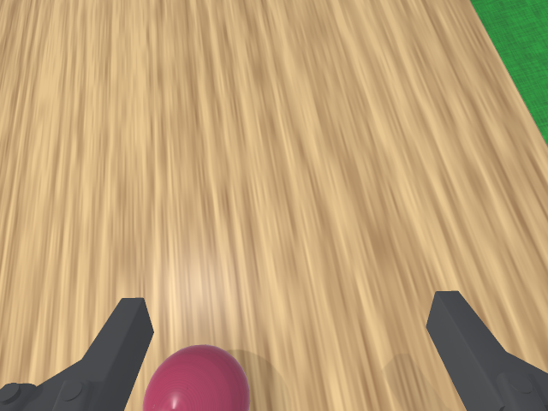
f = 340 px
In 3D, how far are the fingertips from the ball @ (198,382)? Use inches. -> The ball @ (198,382) is 4.6 in away.
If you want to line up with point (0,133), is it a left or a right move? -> Left for point (0,133).
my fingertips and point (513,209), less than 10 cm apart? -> no
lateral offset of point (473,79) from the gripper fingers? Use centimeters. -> Estimate: 16.4 cm to the right.
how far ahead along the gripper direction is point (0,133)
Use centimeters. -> Around 29.7 cm forward.
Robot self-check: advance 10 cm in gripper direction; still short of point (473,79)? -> yes
